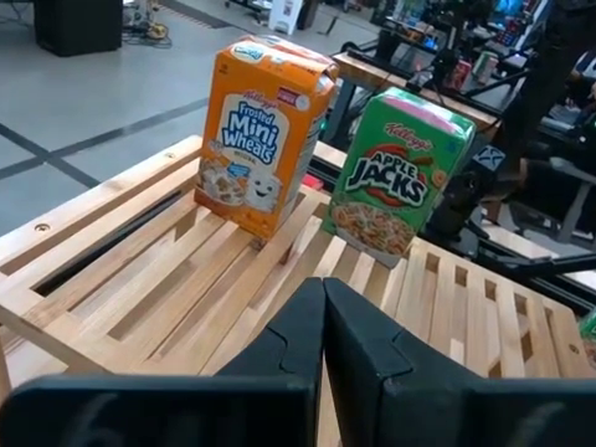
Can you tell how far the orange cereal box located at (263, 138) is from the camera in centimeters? 27.5cm
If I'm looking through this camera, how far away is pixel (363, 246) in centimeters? 33.5cm
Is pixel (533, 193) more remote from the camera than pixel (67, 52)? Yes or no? No
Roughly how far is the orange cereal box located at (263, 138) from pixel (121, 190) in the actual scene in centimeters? 12.8cm
